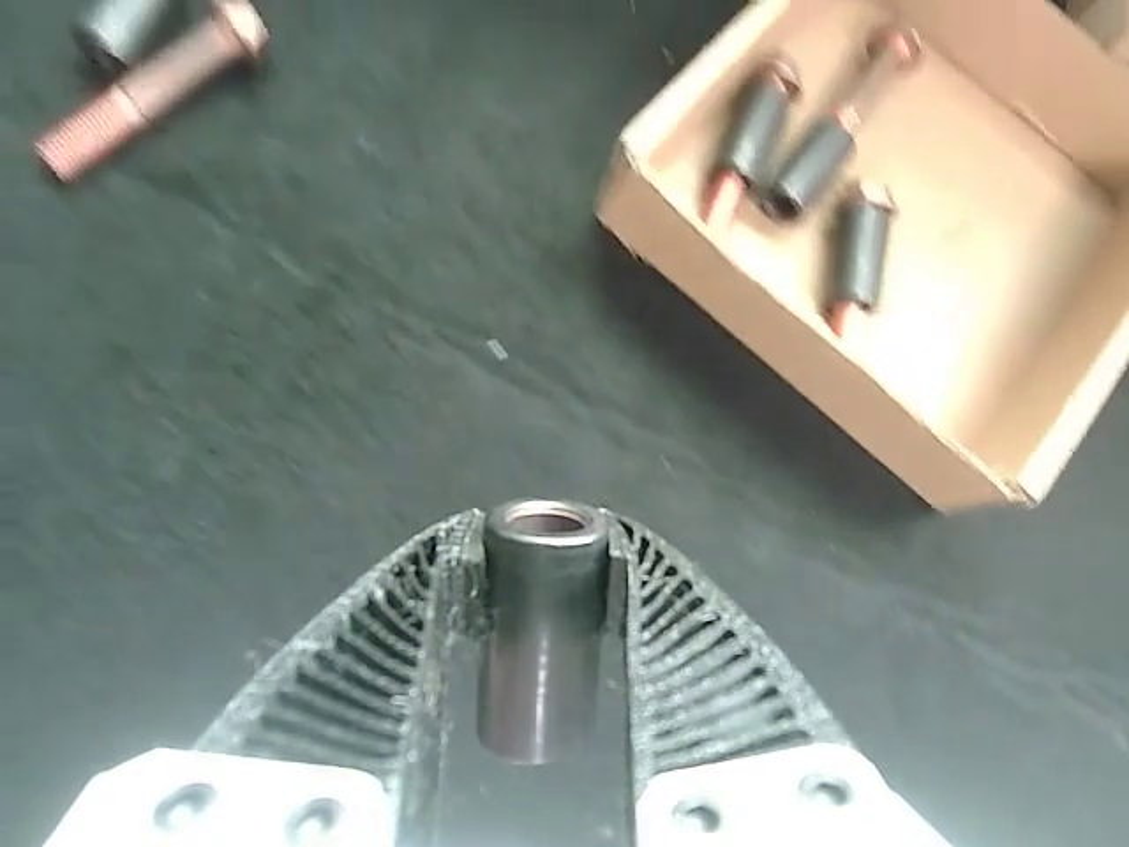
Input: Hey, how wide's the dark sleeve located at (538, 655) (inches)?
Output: Close to 0.7 inches.
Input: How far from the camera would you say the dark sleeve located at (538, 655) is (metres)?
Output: It's 0.121 metres away.
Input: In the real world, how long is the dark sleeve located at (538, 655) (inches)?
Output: I'd guess 1.6 inches.
